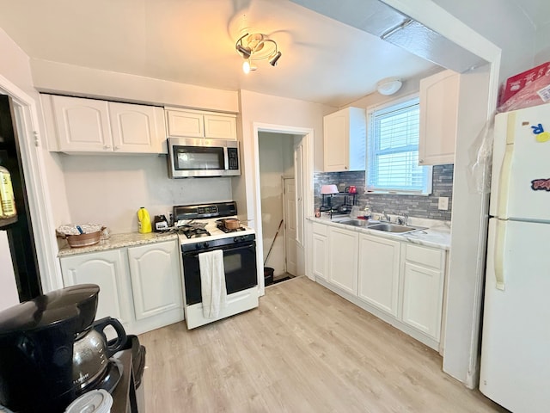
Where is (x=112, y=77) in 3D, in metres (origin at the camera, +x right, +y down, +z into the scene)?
(-1.46, -1.16, 2.06)

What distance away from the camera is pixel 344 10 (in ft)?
2.91

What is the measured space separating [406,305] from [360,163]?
170 centimetres

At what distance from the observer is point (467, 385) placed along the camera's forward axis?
155cm

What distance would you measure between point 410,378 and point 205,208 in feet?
8.10

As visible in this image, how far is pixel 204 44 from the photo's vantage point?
170 cm

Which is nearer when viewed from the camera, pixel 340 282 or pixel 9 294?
pixel 9 294

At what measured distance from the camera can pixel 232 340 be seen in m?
2.11

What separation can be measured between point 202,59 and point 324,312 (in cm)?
268

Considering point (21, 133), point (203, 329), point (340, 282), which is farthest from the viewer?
point (340, 282)

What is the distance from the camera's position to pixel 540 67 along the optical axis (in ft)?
4.11

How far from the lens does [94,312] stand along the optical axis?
69cm

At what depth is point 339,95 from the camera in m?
2.87

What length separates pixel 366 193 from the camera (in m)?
3.05

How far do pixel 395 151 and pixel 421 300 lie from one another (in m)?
1.63

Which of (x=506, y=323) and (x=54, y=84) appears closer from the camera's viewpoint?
(x=506, y=323)

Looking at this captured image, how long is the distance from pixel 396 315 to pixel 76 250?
2855 mm

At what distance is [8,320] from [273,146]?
3.50m

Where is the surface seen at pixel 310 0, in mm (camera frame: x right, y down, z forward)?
(130, -751, 837)

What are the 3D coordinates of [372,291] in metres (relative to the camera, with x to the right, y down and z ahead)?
(0.99, 0.86, 2.32)

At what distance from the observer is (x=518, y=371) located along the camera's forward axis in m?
1.28

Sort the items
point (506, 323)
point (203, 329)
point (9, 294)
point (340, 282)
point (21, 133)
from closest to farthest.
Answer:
point (9, 294) < point (506, 323) < point (21, 133) < point (203, 329) < point (340, 282)
